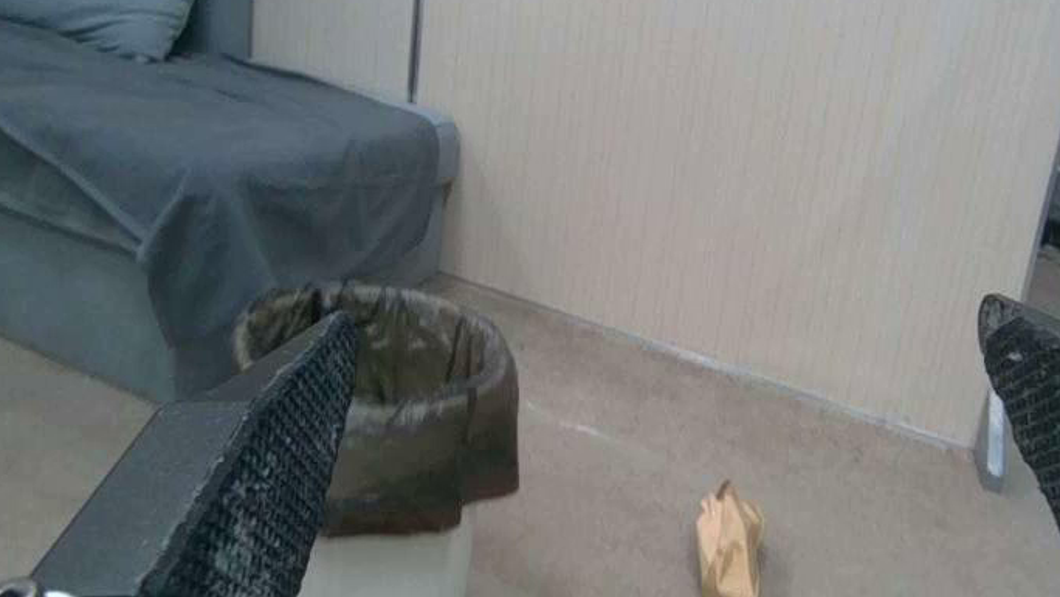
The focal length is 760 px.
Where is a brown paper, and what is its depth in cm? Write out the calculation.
Location: (729, 524)
Edges: (699, 553), (756, 557)
Apparent size = sqrt((756 - 699)**2 + (557 - 553)**2) = 57 px
Physical size ~ 7.2 cm
Distance from the camera = focal length * physical size / apparent size = 760 * 7.2 / 57 = 96.0 cm
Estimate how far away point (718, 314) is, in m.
1.559
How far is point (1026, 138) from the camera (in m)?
1.271
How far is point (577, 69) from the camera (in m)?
1.529
